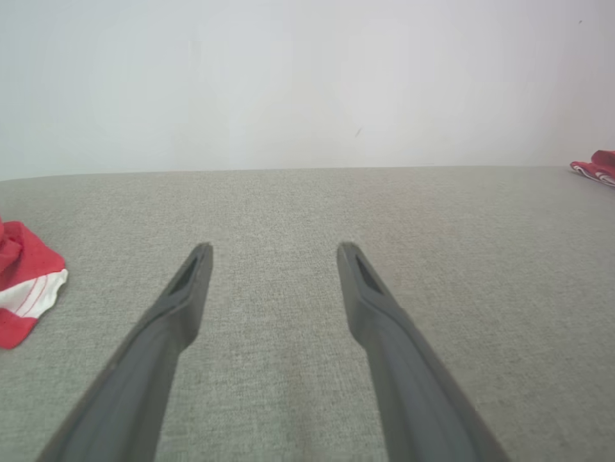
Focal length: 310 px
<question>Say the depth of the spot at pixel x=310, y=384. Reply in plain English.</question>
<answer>Measured from the camera, the spot at pixel x=310, y=384 is 15.5 centimetres away.</answer>
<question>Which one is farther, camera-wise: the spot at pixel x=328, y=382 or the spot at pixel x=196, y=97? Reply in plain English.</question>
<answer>From the camera's viewpoint, the farther of the spot at pixel x=328, y=382 and the spot at pixel x=196, y=97 is the spot at pixel x=196, y=97.</answer>
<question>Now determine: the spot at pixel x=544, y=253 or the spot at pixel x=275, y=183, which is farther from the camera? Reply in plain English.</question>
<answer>Between the spot at pixel x=275, y=183 and the spot at pixel x=544, y=253, the one that lies farther from the camera is the spot at pixel x=275, y=183.</answer>
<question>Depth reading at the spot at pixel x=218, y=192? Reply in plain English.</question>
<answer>The camera is separated from the spot at pixel x=218, y=192 by 31.0 centimetres.</answer>
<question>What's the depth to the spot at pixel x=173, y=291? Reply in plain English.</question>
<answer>In camera coordinates, the spot at pixel x=173, y=291 has a depth of 8.1 centimetres.</answer>
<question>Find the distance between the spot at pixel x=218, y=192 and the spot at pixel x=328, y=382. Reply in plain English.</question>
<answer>Measured point to point, the spot at pixel x=218, y=192 and the spot at pixel x=328, y=382 are 21.8 centimetres apart.</answer>
